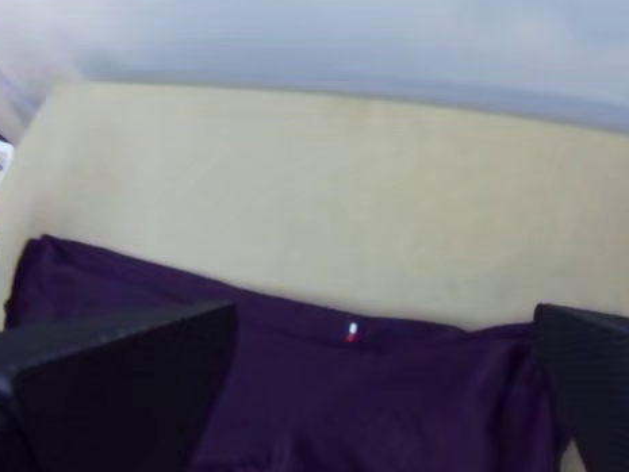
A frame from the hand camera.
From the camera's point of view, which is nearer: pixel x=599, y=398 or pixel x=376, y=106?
pixel x=599, y=398
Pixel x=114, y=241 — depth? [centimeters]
47.8cm
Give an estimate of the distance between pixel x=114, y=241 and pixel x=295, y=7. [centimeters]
31.1cm
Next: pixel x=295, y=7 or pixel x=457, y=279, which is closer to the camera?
pixel x=457, y=279
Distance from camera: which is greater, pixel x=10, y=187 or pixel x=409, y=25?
pixel x=10, y=187
